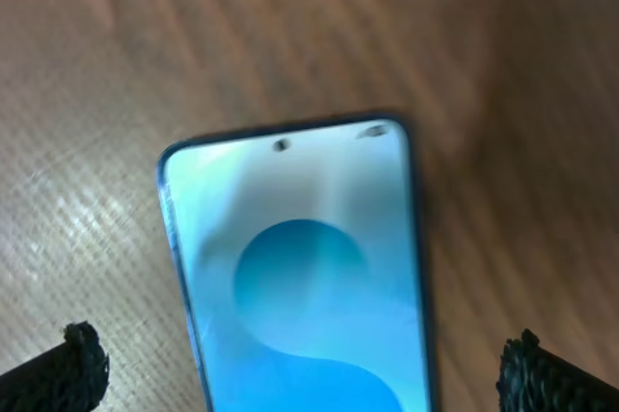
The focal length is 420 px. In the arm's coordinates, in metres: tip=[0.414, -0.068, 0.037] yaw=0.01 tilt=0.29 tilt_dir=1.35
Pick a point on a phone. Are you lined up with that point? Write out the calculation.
Phone: at (291, 211)
Spot straight below the gripper: (290, 303)
Offset right in the picture: about -0.001 m
Offset up in the picture: about 0.029 m
Picture right, in the arm's axes = (cos(yaw), sin(yaw)) = (cos(0.01), sin(0.01)) = (1.000, 0.010)
Picture up, in the arm's axes = (-sin(yaw), cos(yaw)) = (-0.010, 1.000)
Move = offset right * picture right + offset up * picture up = -0.001 * (1.000, 0.010) + 0.029 * (-0.010, 1.000) = (-0.001, 0.029) m
New position = tip + move = (0.414, -0.068) + (-0.001, 0.029) = (0.413, -0.039) m
Distance to move = sqrt((-0.001)^2 + 0.029^2) = 0.029 m
Lined up (within 0.02 m)? 0.029 >= 0.02, so no
